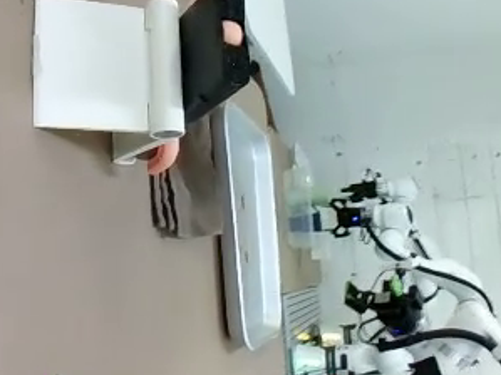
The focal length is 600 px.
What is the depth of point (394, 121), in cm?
395.9
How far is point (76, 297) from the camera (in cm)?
44.5
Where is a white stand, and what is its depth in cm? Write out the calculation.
Pixel: (108, 57)
Opposite edges: (34, 80), (180, 80)
Apparent span = 180 - 34 = 146 px
Real span ≈ 10.6 cm
Distance from the camera = focal length * real span / apparent span = 600 * 10.6 / 146 = 43.6 cm
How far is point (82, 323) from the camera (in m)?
0.451
